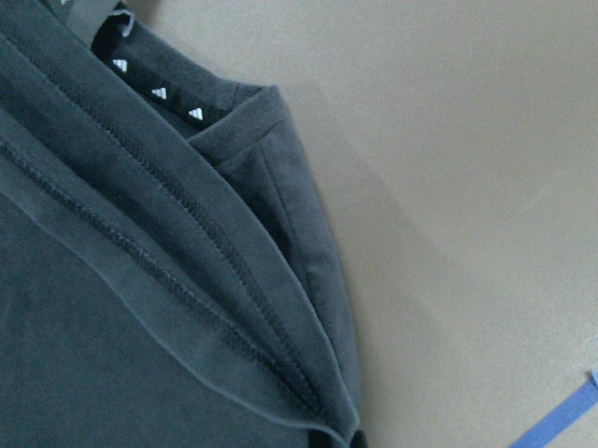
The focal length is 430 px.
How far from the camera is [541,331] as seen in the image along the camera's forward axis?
19.6 cm

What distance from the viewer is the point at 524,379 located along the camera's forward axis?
19.8 cm

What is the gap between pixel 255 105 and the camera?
0.633 feet

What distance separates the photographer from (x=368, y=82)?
0.193 metres

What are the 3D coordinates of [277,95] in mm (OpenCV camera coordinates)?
(-10, -57, 194)

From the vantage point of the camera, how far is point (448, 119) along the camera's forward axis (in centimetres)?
19.3

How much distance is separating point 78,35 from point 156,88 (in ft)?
0.137

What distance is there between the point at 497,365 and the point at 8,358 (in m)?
0.231

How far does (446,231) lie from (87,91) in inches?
6.79

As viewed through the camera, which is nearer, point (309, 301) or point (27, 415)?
point (309, 301)

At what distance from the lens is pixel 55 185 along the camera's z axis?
0.191 metres

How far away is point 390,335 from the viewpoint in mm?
199

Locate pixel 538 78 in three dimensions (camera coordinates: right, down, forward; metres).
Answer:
(0.104, -0.063, 0.188)

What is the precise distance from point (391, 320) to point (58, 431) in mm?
167

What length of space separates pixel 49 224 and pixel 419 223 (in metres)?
0.168

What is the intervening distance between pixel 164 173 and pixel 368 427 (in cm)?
14.8

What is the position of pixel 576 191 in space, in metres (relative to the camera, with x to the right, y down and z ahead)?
(0.122, -0.014, 0.190)

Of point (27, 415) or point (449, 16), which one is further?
point (27, 415)

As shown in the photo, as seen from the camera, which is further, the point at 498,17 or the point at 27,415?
the point at 27,415

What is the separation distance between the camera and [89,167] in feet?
0.622

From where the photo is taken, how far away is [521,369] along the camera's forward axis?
0.197 m
